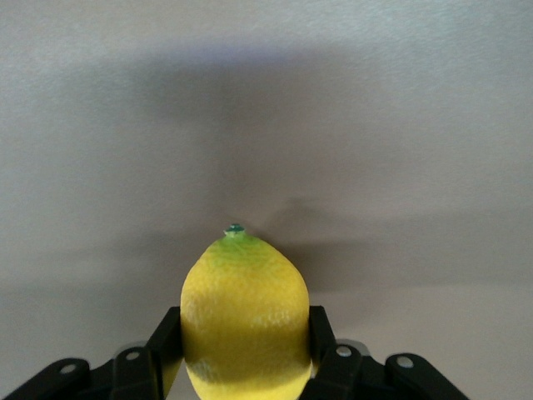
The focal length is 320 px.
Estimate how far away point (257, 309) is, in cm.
12.1
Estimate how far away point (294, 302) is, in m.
0.128
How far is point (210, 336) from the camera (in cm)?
12.2
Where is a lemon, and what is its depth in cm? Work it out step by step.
Pixel: (245, 308)
Opposite edges: (181, 312), (308, 312)
Apparent size = 308 - 181 = 127 px
Physical size: about 5.2 cm
Depth = focal length * physical size / apparent size = 320 * 5.2 / 127 = 13.1 cm
